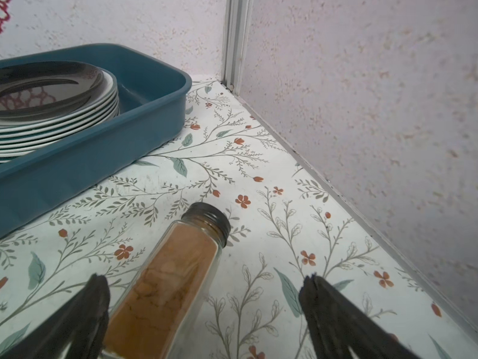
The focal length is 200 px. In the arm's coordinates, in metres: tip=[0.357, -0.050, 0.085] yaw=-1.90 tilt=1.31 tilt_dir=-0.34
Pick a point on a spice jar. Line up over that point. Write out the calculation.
Spice jar: at (156, 309)
Where the gripper would land: (206, 332)
Offset right in the image ≈ -0.029 m
Offset up in the image ≈ 0.002 m
Image right, in the arm's axes = (cos(yaw), sin(yaw)) = (cos(-1.90), sin(-1.90)) = (-0.323, -0.946)
Image up, in the arm's axes = (-sin(yaw), cos(yaw)) = (0.946, -0.323)
Move = offset right × image right + offset up × image up = -0.029 × (-0.323, -0.946) + 0.002 × (0.946, -0.323) = (0.011, 0.027) m
Goal = tip + move = (0.357, -0.050) + (0.011, 0.027) = (0.368, -0.023) m
Length of the move = √(0.011² + 0.027²) = 0.029 m
Already lined up (within 0.02 m)? 0.029 ≥ 0.02, so no
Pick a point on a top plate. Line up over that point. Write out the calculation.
Top plate: at (37, 88)
Where the gripper would land: (206, 332)
Offset right in the image ≈ -0.217 m
Offset up in the image ≈ 0.227 m
Image right, in the arm's axes = (cos(yaw), sin(yaw)) = (cos(-1.90), sin(-1.90)) = (-0.323, -0.946)
Image up, in the arm's axes = (-sin(yaw), cos(yaw)) = (0.946, -0.323)
Move = offset right × image right + offset up × image up = -0.217 × (-0.323, -0.946) + 0.227 × (0.946, -0.323) = (0.285, 0.132) m
Goal = tip + move = (0.357, -0.050) + (0.285, 0.132) = (0.642, 0.082) m
Length of the move = √(0.285² + 0.132²) = 0.314 m
Already lined up (within 0.02 m)? 0.314 ≥ 0.02, so no
